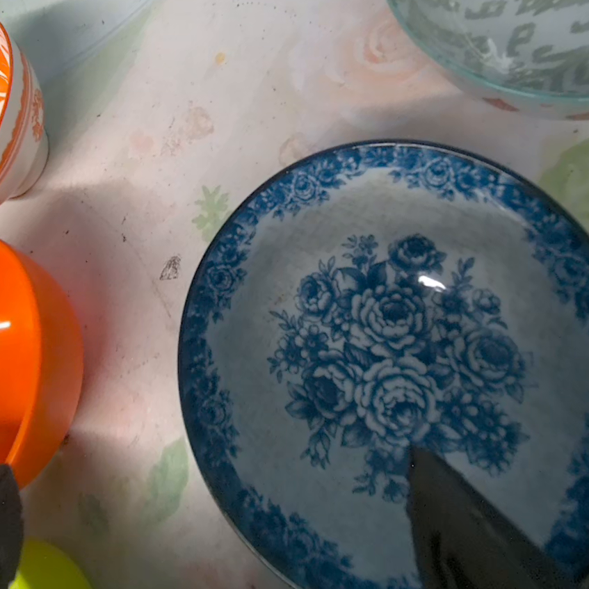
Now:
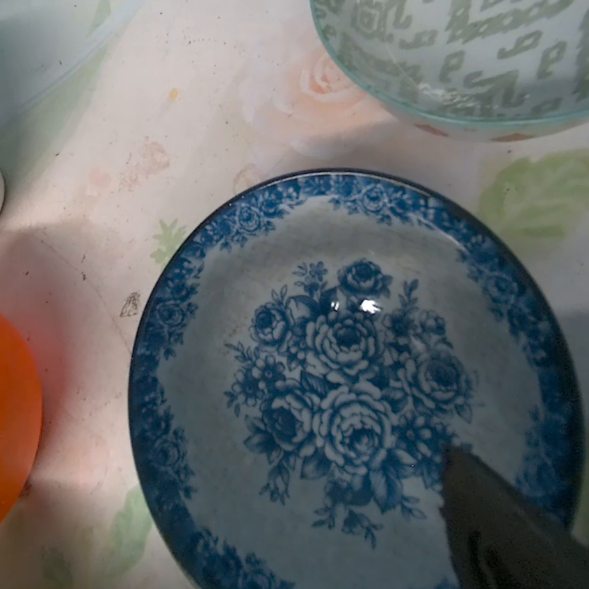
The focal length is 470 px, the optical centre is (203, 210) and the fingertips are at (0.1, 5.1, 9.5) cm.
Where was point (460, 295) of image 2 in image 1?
[522, 275]
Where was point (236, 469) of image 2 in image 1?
[278, 433]
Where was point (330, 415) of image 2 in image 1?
[373, 387]
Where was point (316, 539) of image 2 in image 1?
[356, 504]
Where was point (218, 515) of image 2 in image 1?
[261, 475]
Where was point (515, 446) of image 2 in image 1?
[572, 428]
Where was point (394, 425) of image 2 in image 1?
[439, 401]
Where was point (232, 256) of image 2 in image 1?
[284, 224]
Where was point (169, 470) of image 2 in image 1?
[216, 429]
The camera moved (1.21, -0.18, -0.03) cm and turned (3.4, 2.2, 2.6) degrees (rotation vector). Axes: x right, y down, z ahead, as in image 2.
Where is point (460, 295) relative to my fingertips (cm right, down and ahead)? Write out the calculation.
In image 1: (522, 275)
Lens distortion: small
With the camera's turn undone = (522, 275) rotated by (-3.4, -2.2, -2.6) degrees = (502, 288)
Disparity in x = 502 − 460 = 42 px
Pixels from centre = 502 − 203 = 299 px
Depth = (focal length × move right − pixels from centre × move ahead) / disparity = (470 × 1.21 − 299 × (-0.03)) / 42 = (568.7 − (-8.97)) / 42 = 577.67 / 42 = 13.8 cm
Right of the camera ≈ 7.6 cm
Down from the camera ≈ 2.3 cm
Offset = (right, down, depth) − fingertips = (7.6, 2.3, 13.8) − (0.1, 5.1, 9.5) = (7.5, -2.8, 4.3) cm
Would closing now pinch that exact spot? no
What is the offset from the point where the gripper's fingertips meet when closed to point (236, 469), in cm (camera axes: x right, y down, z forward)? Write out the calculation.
In image 1: (278, 433)
Lens distortion: small
With the camera's turn undone = (278, 433) rotated by (-3.4, -2.2, -2.6) degrees = (272, 463)
Disparity in x = 272 − 236 = 36 px
Pixels from centre = 272 − 203 = 69 px
Depth = (focal length × move right − pixels from centre × move ahead) / disparity = (470 × 1.21 − 69 × (-0.03)) / 36 = (568.7 − (-2.07)) / 36 = 570.77 / 36 = 15.9 cm
Right of the camera ≈ 1.1 cm
Down from the camera ≈ 8.2 cm
Offset = (right, down, depth) − fingertips = (1.1, 8.2, 15.9) − (0.1, 5.1, 9.5) = (1.0, 3.1, 6.4) cm
Would closing now pinch that exact spot? no
